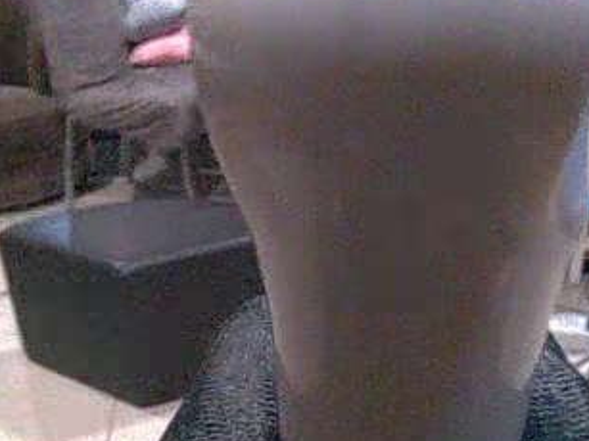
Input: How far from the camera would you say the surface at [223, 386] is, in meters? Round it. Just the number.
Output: 0.07
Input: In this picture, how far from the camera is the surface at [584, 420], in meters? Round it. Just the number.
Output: 0.06
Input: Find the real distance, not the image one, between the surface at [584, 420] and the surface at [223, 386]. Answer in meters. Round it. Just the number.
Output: 0.03
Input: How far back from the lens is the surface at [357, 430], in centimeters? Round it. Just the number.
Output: 5
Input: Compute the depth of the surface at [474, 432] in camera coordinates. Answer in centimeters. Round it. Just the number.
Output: 5
